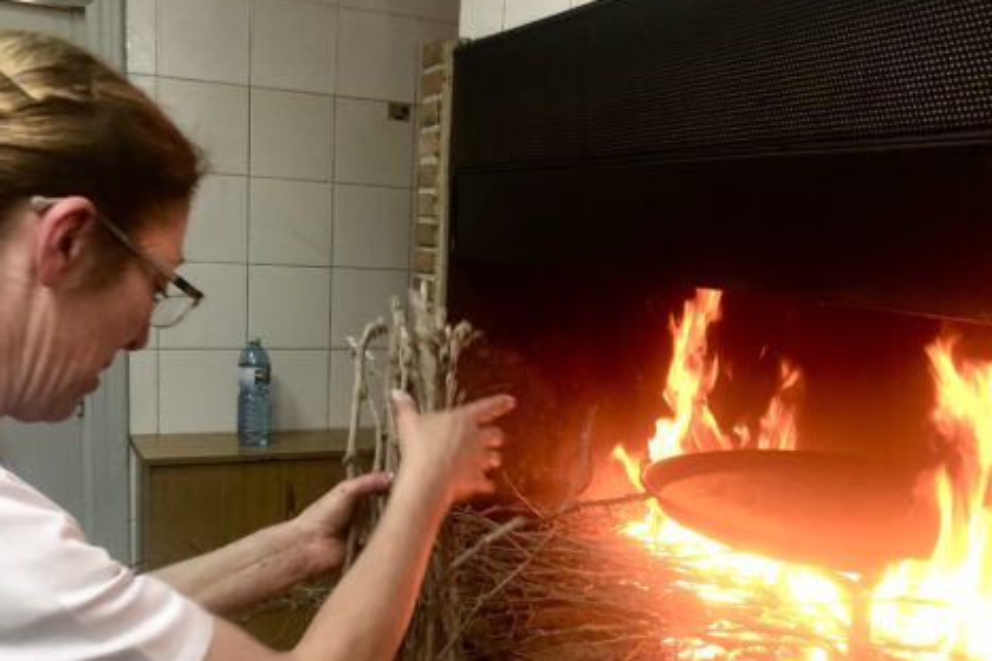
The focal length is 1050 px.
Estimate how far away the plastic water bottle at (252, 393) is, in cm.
300.2
